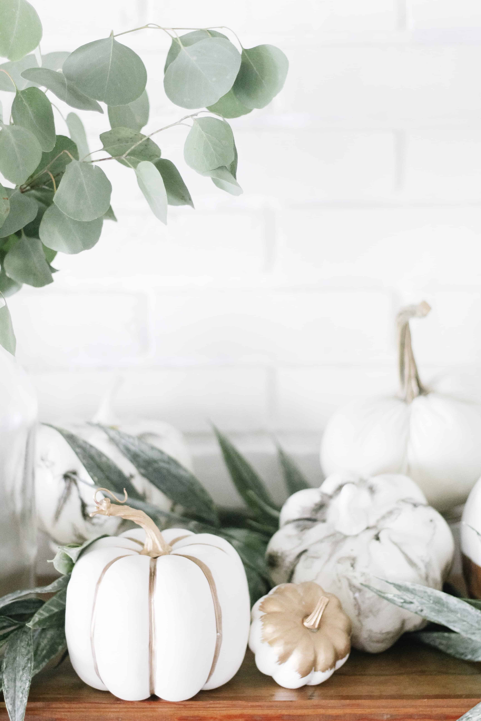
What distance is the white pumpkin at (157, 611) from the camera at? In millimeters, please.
492

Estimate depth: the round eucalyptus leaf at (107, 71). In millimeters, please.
467

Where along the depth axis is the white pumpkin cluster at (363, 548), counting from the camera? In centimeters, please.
57.1

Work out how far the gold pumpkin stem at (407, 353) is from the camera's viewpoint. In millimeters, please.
668

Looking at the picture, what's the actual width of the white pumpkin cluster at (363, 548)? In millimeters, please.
124

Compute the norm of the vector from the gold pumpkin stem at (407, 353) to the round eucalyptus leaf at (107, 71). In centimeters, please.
33.3

